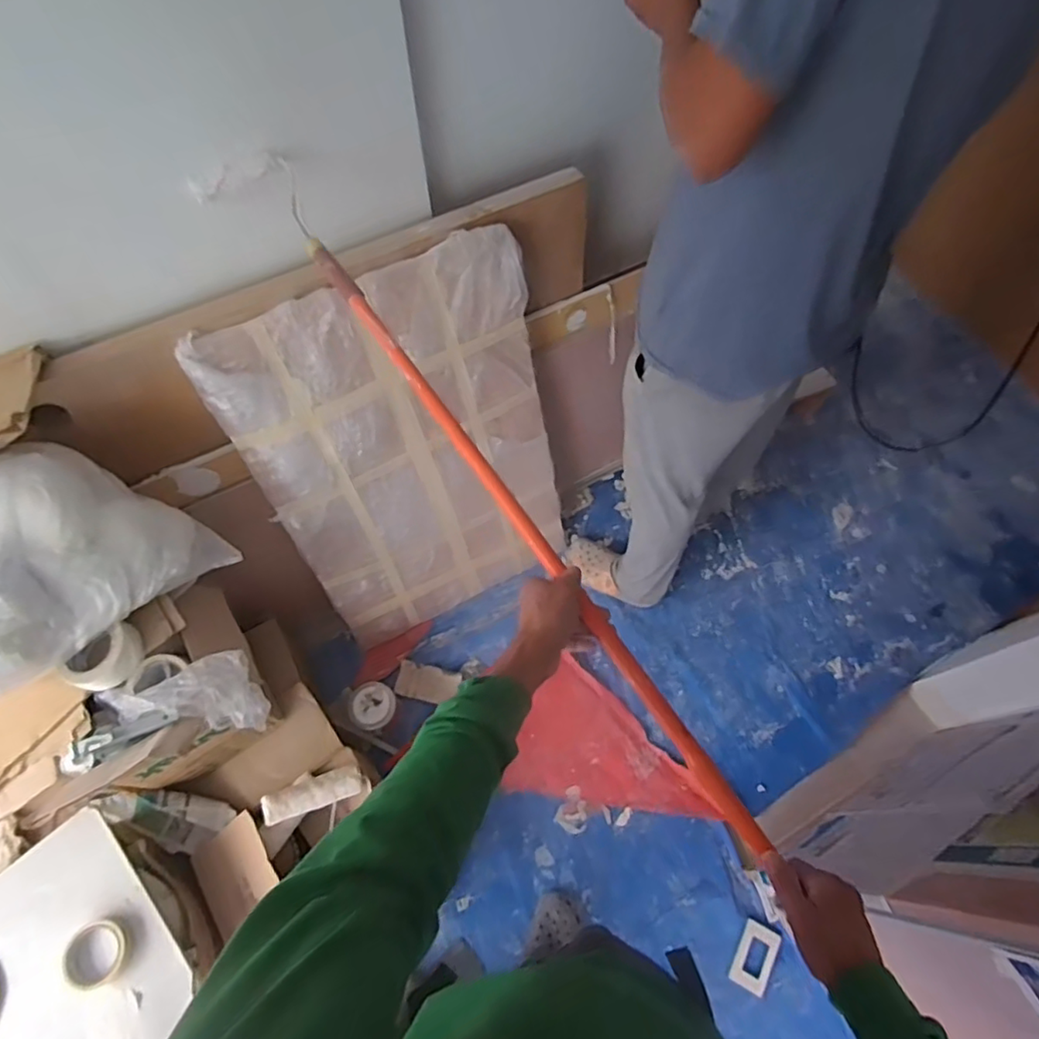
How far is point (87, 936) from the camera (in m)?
0.953
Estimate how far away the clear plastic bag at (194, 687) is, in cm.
100.2
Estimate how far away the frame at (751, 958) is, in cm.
126.8
